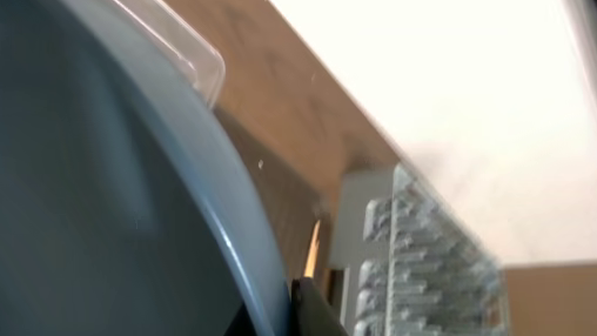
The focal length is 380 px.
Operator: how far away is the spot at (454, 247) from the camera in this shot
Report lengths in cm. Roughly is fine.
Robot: 78
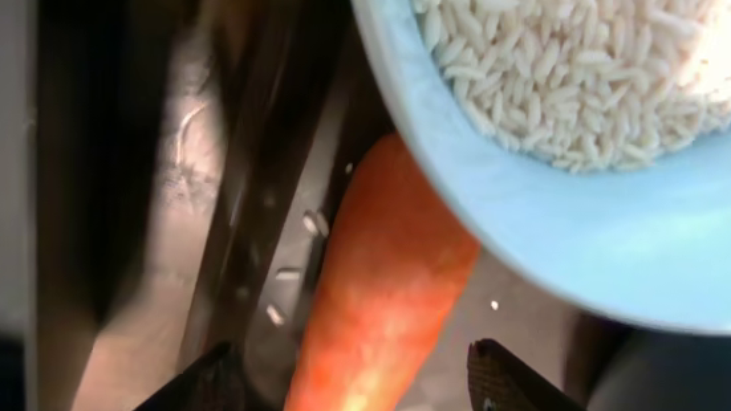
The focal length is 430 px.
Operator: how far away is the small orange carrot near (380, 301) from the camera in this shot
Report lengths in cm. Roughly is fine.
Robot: 8
